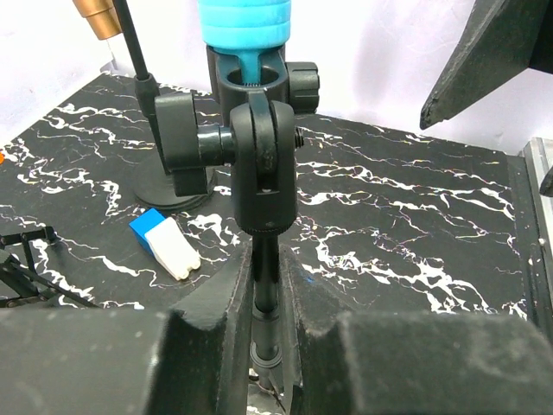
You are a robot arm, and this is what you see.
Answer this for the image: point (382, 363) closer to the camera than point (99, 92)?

yes

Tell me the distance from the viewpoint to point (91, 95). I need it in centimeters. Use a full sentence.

In camera coordinates, point (91, 95) has a depth of 58.7 centimeters.

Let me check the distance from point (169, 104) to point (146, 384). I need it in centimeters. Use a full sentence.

A straight line from point (169, 104) to point (146, 384) would be 6.8 centimeters long.

